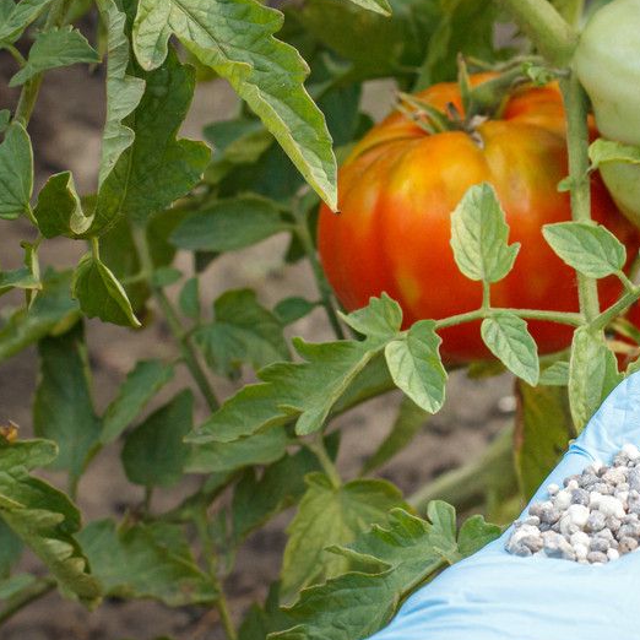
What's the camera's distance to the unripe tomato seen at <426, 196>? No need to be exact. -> Approx. 71 centimetres
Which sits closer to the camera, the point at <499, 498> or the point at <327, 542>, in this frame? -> The point at <327, 542>
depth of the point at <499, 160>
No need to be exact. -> Approx. 71 centimetres
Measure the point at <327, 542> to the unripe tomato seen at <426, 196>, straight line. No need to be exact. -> Approx. 12 centimetres
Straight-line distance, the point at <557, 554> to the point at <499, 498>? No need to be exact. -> Approx. 27 centimetres
